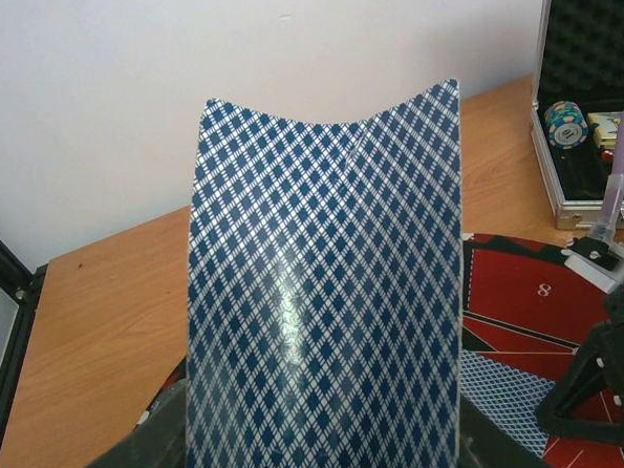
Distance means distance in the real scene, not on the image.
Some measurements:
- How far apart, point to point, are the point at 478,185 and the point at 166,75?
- About 40.1 cm, straight-line.
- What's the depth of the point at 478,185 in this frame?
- About 48.1 cm.
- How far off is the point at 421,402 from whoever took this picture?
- It's about 6.2 cm away.
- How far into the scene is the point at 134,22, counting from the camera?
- Close to 45.9 cm.
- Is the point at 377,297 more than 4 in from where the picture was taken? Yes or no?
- no
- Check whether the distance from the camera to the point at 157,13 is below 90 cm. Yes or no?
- yes
